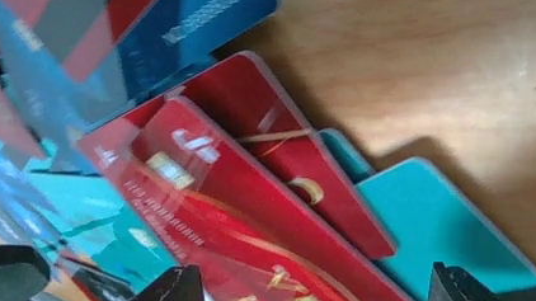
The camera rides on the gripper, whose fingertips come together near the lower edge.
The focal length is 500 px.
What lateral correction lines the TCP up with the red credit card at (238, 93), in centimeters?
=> 1.5 cm left.
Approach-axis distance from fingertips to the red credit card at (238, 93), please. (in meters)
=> 0.018 m.
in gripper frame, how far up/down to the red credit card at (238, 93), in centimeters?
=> 3.4 cm up.
